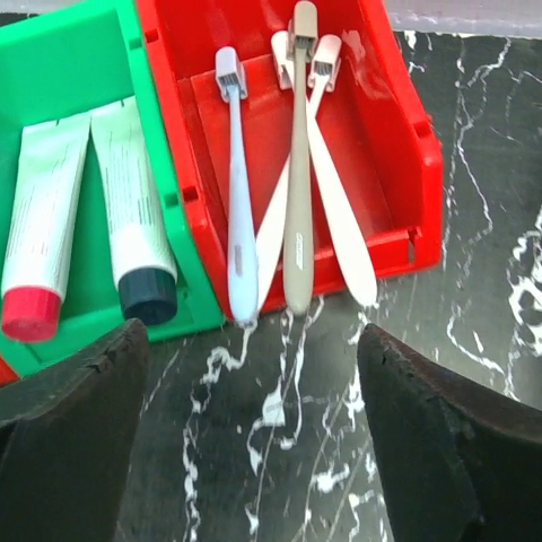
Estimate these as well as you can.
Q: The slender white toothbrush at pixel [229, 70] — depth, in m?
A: Around 0.293 m.
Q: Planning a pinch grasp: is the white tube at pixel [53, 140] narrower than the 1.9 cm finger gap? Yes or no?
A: No.
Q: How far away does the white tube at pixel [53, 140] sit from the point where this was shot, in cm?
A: Around 31.5 cm.
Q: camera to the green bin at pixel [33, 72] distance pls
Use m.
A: Around 0.283 m.
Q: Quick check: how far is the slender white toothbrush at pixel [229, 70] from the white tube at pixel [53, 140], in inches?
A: Around 4.8 in.
